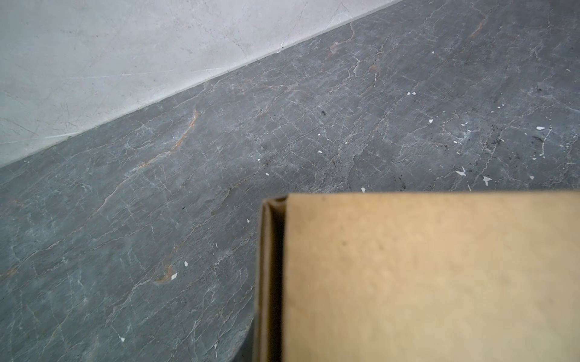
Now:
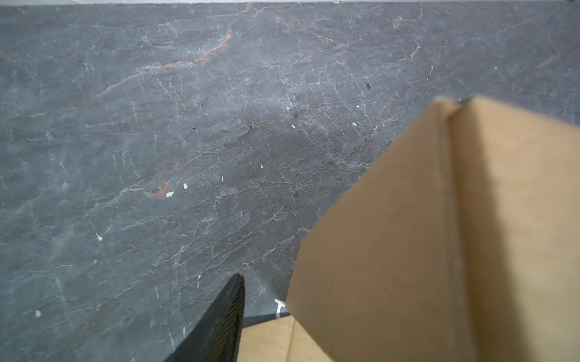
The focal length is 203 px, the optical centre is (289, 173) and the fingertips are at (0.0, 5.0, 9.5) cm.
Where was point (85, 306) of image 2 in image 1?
out of view
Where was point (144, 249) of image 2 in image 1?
[162, 335]
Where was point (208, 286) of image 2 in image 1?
[225, 352]
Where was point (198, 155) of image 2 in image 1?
[191, 231]
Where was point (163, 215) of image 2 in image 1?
[172, 298]
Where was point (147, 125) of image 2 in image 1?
[143, 220]
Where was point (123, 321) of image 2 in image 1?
out of view
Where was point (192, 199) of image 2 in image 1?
[194, 274]
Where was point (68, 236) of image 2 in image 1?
[95, 347]
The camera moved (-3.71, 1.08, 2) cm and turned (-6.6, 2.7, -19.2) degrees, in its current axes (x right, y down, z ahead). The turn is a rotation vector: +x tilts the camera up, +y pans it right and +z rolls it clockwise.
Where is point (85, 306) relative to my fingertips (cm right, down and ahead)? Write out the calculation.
In image 1: out of view, so can't triangulate
Depth: about 14.5 cm
Right of the camera: about -14.6 cm
Down from the camera: about 8.9 cm
Offset = (right, down, depth) - fingertips = (-14.6, 8.9, 14.5) - (0.0, 5.0, 9.5) = (-14.6, 3.9, 5.0) cm
Between the fingers? no
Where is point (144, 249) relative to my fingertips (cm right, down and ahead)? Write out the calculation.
In image 1: (162, 335)
Lens distortion: small, but non-square pixels can throw off triangulation
Depth: about 16.3 cm
Right of the camera: about -11.6 cm
Down from the camera: about 5.7 cm
Offset = (right, down, depth) - fingertips = (-11.6, 5.7, 16.3) - (0.0, 5.0, 9.5) = (-11.6, 0.7, 6.8) cm
Between the fingers? no
